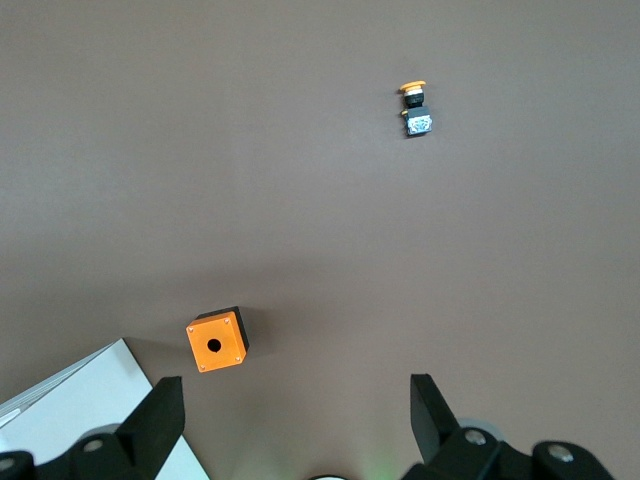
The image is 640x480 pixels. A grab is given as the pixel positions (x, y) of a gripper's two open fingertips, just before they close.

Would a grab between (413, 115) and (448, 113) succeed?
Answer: No

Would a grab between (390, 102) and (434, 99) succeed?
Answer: Yes

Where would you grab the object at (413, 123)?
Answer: [[396, 113], [431, 107]]

